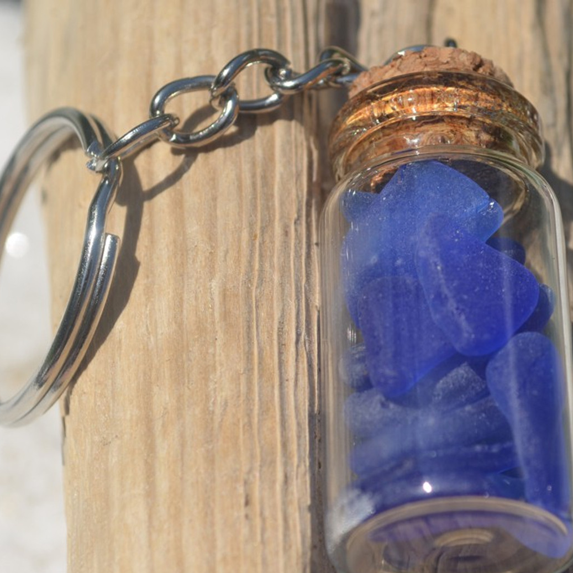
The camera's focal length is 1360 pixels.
1. How far away from the viewer does the sea glass piece at (535, 414) sit?
About 0.112 m
2. Tell me if the metal chain at (229, 100) is beyond 0.2 m from the camera.
No
3. Check if pixel (380, 40) is closer to camera than the cork stopper at (434, 110).
No
4. does the key chain at (385, 317) exceed 0.07 m in distance from the camera
Yes
5. Estimate, in the real 3D scene, the distance from the bottle base at (455, 550) to the cork stopper at (434, 110).
About 0.039 m
6. Which is closer: the bottle base at (455, 550), pixel (93, 25)?
The bottle base at (455, 550)
7. Work out how far pixel (571, 203) is from the camera's viewpoint.
About 0.140 m
